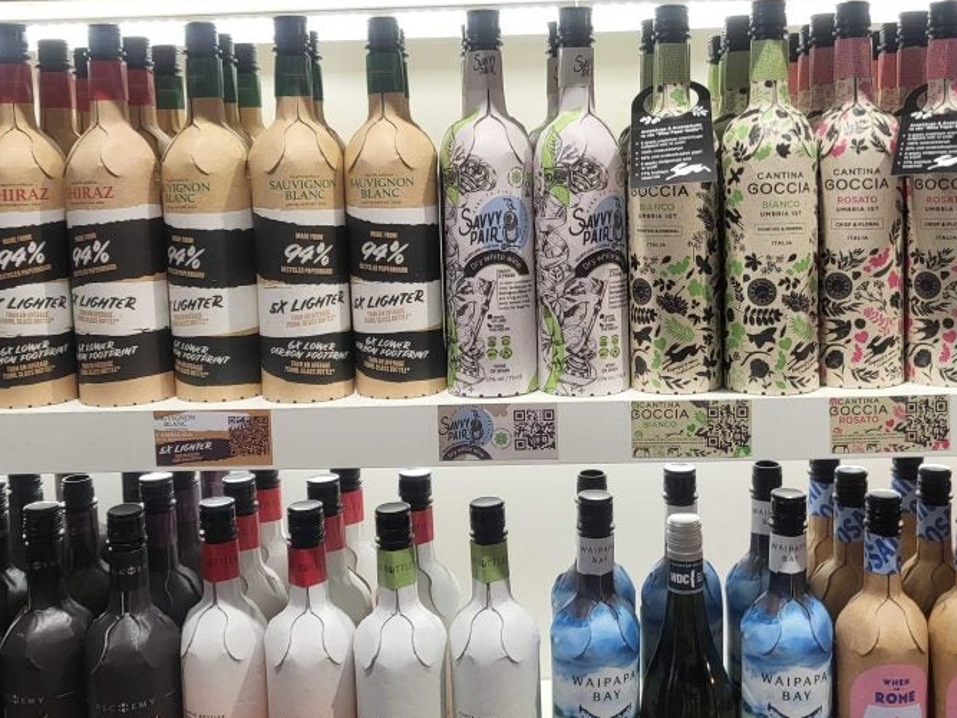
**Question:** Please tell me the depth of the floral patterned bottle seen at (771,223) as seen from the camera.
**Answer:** about 82.4 cm

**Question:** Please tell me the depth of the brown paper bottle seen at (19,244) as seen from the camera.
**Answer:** about 84.0 cm

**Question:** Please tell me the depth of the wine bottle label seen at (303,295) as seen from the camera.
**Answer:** about 83.3 cm

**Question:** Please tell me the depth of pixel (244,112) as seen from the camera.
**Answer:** about 93.6 cm

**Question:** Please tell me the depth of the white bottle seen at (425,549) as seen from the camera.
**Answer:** about 96.1 cm

